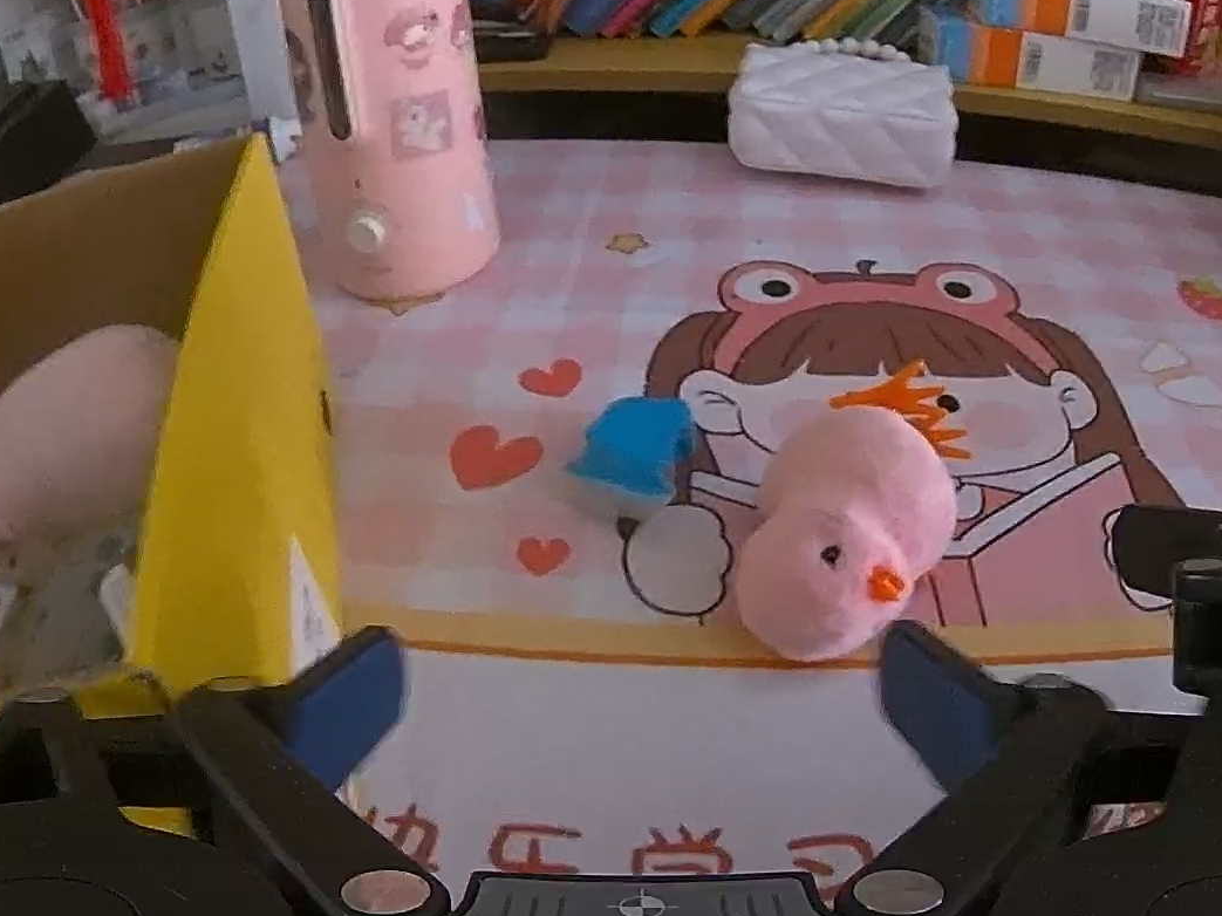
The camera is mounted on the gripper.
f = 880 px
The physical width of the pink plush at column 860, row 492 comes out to 7.2 centimeters.
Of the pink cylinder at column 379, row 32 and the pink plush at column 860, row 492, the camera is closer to the pink plush.
